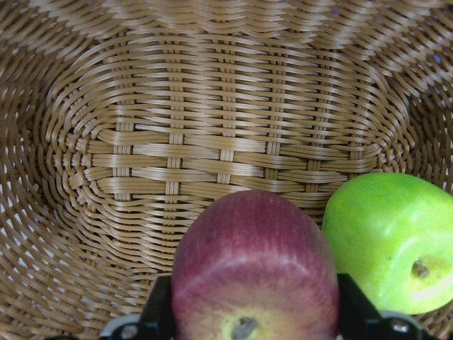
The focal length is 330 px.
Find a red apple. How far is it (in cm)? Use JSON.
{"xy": [255, 276], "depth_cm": 12.4}
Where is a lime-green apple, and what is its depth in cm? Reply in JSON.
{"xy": [387, 222], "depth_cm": 17.3}
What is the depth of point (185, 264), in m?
0.13
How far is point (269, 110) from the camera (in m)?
0.22
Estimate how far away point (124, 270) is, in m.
0.23
